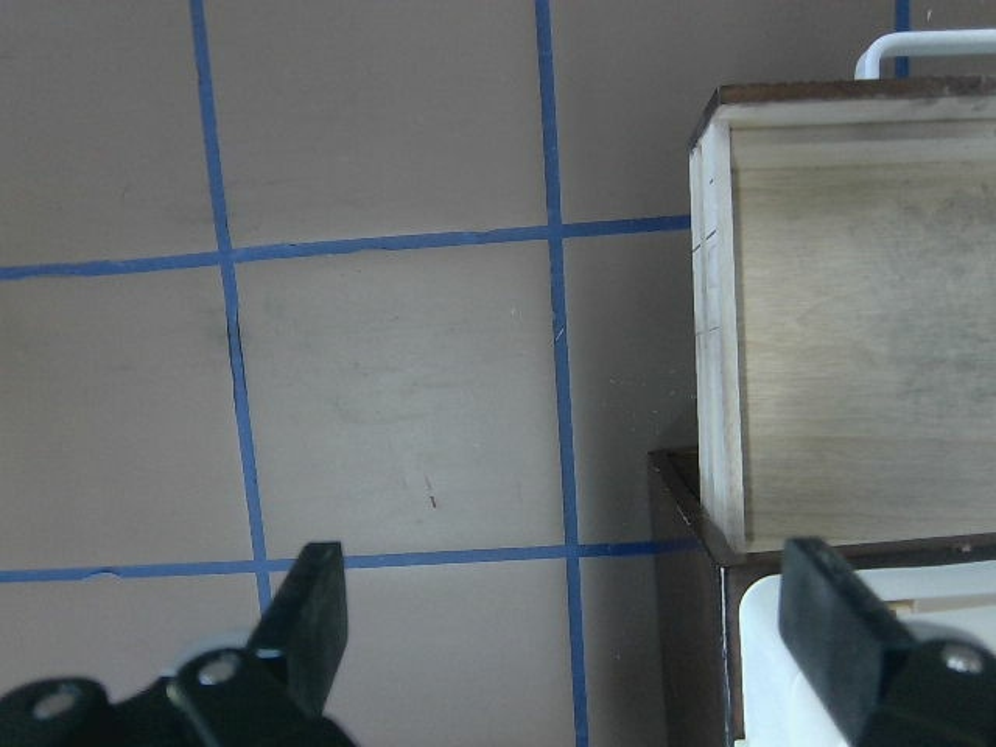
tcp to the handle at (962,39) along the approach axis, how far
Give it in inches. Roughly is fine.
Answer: 10 inches more.
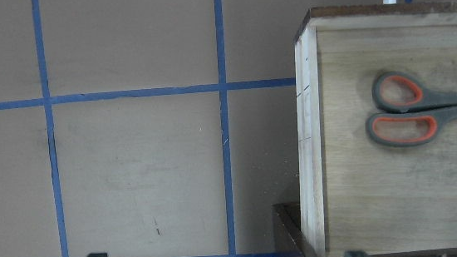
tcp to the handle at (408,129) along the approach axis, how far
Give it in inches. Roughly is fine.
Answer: 10 inches more.
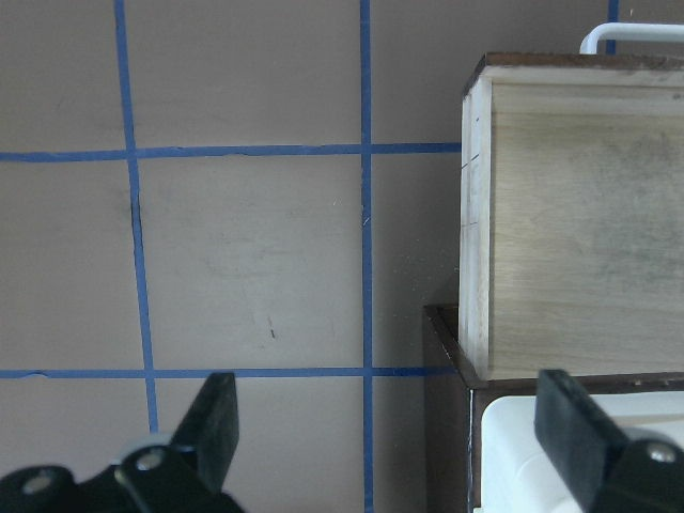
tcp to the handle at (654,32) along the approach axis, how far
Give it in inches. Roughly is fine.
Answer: 10 inches more.
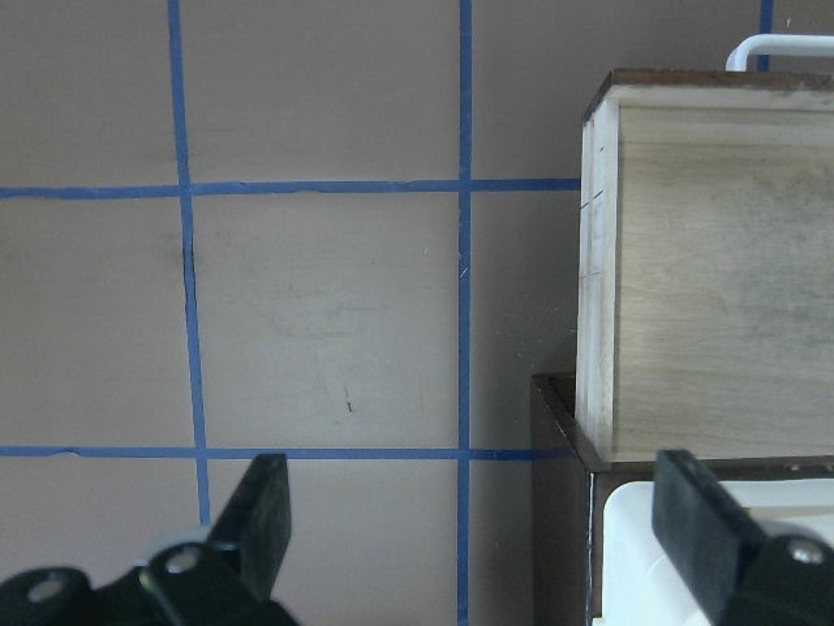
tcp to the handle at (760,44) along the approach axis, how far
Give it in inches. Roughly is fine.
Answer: 10 inches more.
